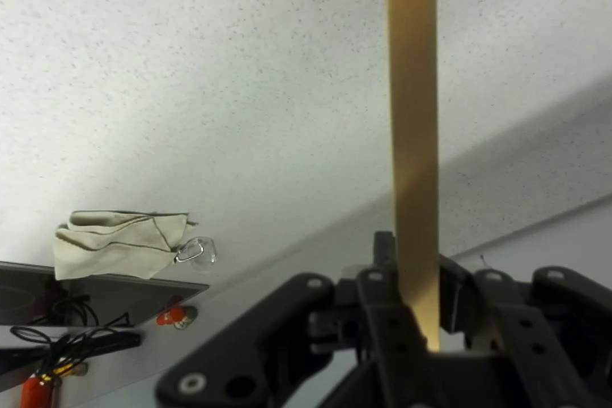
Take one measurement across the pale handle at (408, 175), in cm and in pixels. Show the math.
True size ≈ 1.2 cm
Edge pixels: (392, 176), (438, 175)
Size in pixels = √((438 - 392)² + (176 - 175)²) = 46 px
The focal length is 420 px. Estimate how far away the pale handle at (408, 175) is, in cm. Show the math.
Distance = focal length × true size / size in pixels = 420 × 1.2 / 46 = 11.0 cm
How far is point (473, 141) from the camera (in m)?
0.47
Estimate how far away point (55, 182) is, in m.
0.41
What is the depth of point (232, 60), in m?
0.32
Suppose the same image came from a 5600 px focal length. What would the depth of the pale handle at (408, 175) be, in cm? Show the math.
Distance = focal length × true size / size in pixels = 5600 × 1.2 / 46 = 146.1 cm
